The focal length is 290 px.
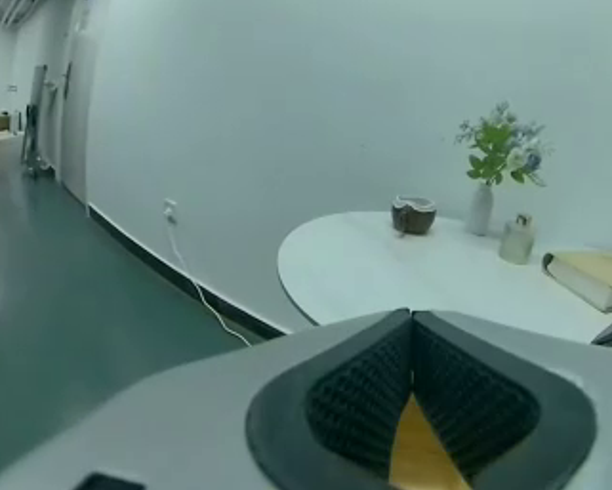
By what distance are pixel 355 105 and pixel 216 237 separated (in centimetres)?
84.1

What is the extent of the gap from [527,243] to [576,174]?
13.02 inches

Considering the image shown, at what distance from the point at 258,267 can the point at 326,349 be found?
3.816 ft

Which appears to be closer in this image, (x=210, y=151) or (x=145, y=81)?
(x=210, y=151)

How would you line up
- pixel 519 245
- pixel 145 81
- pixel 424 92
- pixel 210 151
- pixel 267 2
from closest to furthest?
pixel 519 245 < pixel 424 92 < pixel 267 2 < pixel 210 151 < pixel 145 81

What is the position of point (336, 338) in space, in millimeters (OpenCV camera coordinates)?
(9, 31, 96)

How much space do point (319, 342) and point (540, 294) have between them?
0.458m

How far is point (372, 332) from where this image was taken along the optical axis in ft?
0.320

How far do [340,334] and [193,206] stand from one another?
138.5cm

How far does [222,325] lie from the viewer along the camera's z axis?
1.403m

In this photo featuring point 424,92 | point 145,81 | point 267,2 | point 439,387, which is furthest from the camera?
point 145,81

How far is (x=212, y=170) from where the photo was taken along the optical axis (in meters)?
1.227

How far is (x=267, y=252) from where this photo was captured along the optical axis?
1.178 m

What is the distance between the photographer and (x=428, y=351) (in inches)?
3.85

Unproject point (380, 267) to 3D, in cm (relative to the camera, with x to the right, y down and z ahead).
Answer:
(11.5, 3.9, 45.3)

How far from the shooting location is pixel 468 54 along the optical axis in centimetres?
57.8

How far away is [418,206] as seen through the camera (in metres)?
0.575

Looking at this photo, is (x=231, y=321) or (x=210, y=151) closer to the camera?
(x=210, y=151)

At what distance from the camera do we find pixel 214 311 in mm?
1472

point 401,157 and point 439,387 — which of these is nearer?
point 439,387

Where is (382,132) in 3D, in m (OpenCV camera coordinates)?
(0.215, -0.332, 0.785)

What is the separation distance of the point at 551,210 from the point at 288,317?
1.037 m

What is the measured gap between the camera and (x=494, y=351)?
2.79 inches
